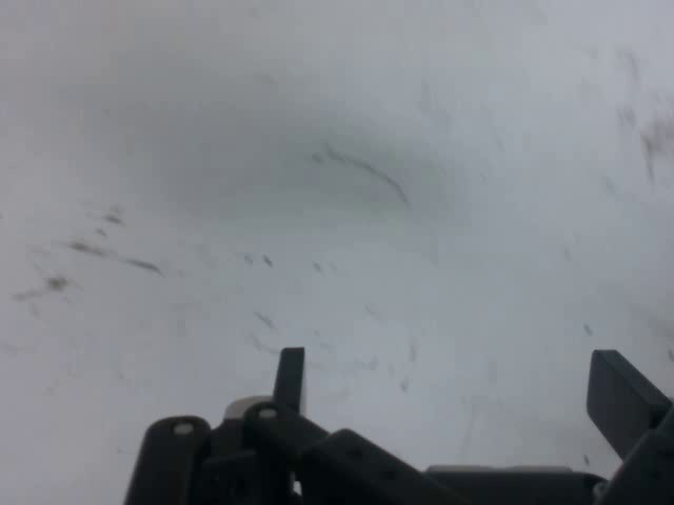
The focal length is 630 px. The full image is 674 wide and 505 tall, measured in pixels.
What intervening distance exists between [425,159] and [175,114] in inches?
4.91

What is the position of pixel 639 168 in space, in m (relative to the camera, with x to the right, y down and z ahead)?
(0.149, -0.041, 0.318)

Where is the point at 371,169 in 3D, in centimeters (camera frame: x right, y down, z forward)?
(1.7, -4.1, 31.4)

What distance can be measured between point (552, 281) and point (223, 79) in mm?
190

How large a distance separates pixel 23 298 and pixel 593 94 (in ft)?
0.968

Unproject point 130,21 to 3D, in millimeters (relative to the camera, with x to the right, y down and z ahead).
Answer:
(-101, -113, 314)

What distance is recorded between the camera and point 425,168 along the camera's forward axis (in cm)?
31.5

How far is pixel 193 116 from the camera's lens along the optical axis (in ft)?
1.026

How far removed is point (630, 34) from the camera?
1.049 feet

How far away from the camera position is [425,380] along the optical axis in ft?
1.025

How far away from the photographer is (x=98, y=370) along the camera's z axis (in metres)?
0.309

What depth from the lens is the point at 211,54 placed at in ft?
1.031

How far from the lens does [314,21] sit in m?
0.316

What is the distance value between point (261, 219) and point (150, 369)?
3.57 inches

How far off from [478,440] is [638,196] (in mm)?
144

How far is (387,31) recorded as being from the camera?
317mm

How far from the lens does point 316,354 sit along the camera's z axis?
0.311m

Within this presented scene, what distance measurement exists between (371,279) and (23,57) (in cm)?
20.1
